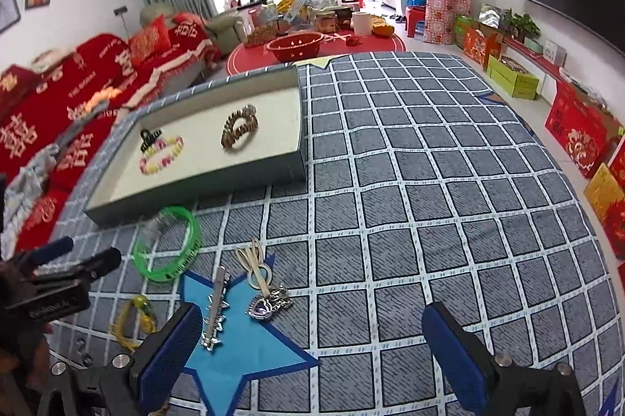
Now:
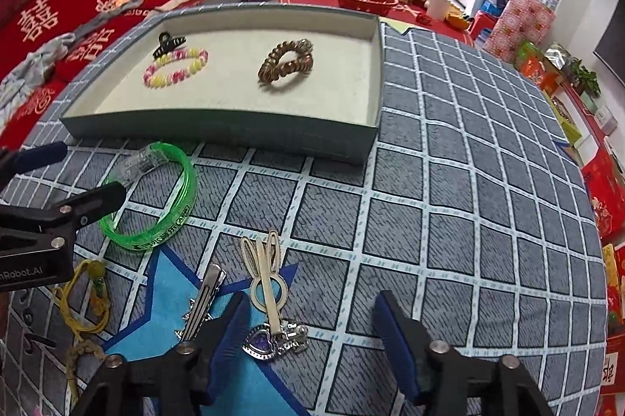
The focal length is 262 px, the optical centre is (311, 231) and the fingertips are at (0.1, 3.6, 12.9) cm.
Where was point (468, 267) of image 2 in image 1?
[401, 217]
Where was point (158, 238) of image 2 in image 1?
[181, 268]
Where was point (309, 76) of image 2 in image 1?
[257, 131]
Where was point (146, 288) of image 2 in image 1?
[180, 301]
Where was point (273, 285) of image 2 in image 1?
[261, 271]
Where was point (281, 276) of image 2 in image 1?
[266, 263]
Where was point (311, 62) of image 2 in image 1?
[256, 122]
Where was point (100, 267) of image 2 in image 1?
[144, 298]
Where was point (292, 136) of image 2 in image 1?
[253, 176]
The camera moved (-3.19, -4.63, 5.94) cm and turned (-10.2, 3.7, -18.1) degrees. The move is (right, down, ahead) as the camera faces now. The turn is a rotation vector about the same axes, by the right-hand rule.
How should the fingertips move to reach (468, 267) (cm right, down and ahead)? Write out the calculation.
Same point in image 1: (401, 217)
Lens distortion: too large to triangulate
Estimated depth ≈ 13.7 cm
Right of the camera ≈ 9.5 cm
Down from the camera ≈ 2.2 cm
Offset = (right, down, depth) - fingertips = (9.5, 2.2, 13.7) - (0.1, 3.6, 12.9) = (9.4, -1.4, 0.8) cm
Would closing now pinch that exact spot? no
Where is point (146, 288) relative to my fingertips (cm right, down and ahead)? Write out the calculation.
Same point in image 1: (180, 301)
Lens distortion: large, but it has little effect on this depth
Corrected for the turn = (180, 301) rotated by (10.2, -3.7, 18.1) degrees = (152, 208)
Parallax in y = 208 - 288 = -80 px
Pixels from centre = 208 - 231 = -23 px
Depth = (focal length · move down - pixels from centre · move ahead) / parallax = (262 · (-4.63) - (-23) · 5.94) / (-80) = (-1213.06 - (-136.62)) / (-80) = -1076.44 / (-80) = 13.5 cm
Right of the camera ≈ -10.1 cm
Down from the camera ≈ 3.5 cm
Offset = (right, down, depth) - fingertips = (-10.1, 3.5, 13.5) - (0.1, 3.6, 12.9) = (-10.2, -0.1, 0.6) cm
Would closing now pinch that exact spot? no
